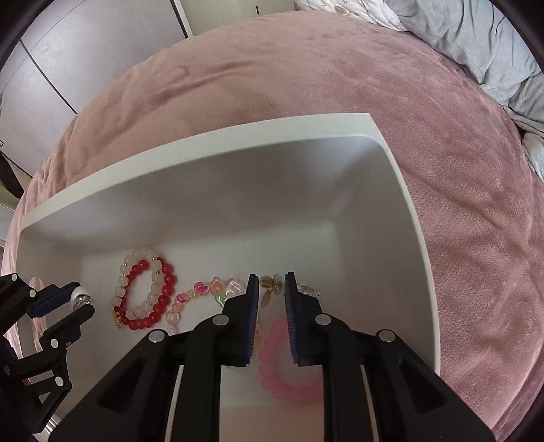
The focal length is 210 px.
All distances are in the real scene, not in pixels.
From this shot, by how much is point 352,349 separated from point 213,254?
12.8cm

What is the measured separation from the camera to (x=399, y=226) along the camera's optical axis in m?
0.07

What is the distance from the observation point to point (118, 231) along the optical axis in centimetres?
12.6

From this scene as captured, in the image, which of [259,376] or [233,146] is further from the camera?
[259,376]

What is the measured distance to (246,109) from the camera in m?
0.20

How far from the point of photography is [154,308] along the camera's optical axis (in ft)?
0.48

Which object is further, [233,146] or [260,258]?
[260,258]

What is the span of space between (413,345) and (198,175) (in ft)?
0.39

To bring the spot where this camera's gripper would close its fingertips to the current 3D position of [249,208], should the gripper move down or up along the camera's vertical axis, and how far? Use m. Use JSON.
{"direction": "up", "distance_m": 0.047}

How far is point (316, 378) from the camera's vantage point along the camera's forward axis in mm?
125

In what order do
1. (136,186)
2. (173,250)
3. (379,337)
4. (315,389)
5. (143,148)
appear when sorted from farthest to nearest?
1. (143,148)
2. (173,250)
3. (315,389)
4. (136,186)
5. (379,337)

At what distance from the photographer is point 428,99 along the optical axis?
205 mm

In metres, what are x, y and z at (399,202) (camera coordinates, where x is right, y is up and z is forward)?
(0.048, 0.009, 0.068)

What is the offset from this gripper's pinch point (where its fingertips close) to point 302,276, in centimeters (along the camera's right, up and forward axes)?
(2.2, -0.1, 2.2)

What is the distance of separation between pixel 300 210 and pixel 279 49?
11.57 inches

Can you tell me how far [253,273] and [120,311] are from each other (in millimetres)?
135

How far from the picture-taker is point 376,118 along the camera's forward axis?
0.20m

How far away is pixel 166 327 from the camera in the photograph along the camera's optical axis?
0.477ft

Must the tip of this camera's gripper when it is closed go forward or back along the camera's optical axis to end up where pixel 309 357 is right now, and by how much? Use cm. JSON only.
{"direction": "back", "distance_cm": 6.4}

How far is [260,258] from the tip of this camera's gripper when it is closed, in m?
0.03

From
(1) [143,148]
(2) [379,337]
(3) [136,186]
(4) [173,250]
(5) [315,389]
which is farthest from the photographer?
(1) [143,148]

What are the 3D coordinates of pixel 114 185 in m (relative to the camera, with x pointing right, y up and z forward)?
(-0.076, 0.020, 0.079)

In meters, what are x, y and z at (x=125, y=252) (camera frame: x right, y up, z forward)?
(-0.139, -0.025, 0.163)

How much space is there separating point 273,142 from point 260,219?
0.07 m

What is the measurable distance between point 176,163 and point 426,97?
0.35 meters

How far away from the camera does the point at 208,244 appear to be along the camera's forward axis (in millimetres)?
164

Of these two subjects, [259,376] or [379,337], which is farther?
[259,376]
